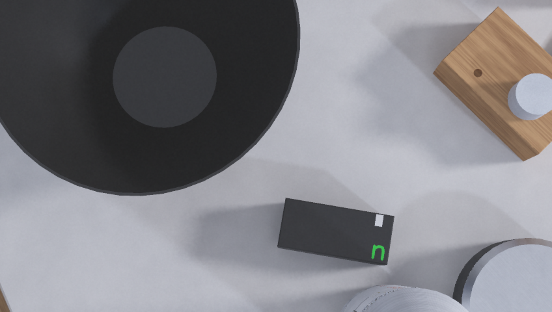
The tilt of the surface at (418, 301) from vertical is 30 degrees.
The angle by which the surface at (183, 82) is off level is 0 degrees.
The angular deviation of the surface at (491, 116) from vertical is 0 degrees.
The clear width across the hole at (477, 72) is 0.5 centimetres.
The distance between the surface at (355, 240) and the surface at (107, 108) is 18.2 centimetres.
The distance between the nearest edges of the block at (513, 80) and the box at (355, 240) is 9.1 centimetres.
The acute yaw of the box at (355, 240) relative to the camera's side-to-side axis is 10 degrees.
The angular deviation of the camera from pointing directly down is 9 degrees.
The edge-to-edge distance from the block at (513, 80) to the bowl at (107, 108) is 10.4 centimetres.
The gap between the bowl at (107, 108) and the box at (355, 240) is 4.8 centimetres.
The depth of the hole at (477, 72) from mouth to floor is 0.3 centimetres.
